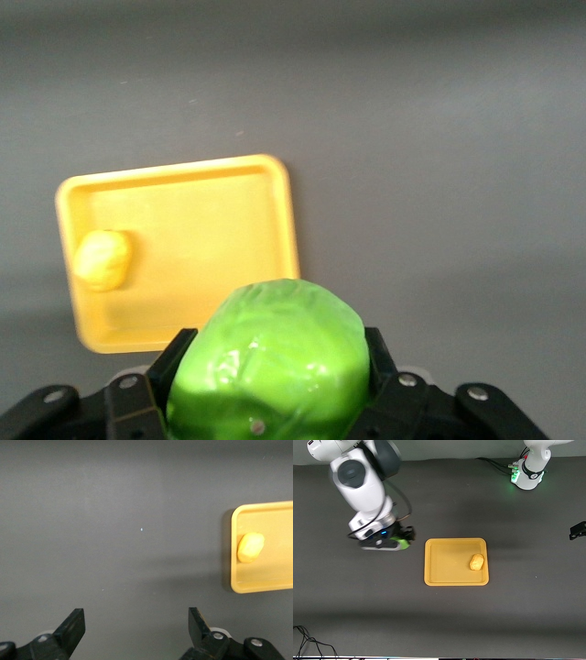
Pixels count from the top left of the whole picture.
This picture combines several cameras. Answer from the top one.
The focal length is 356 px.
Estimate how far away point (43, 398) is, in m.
0.103
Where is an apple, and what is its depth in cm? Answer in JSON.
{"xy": [270, 362], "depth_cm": 12.0}
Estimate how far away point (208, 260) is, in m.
0.524
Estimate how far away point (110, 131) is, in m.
0.517
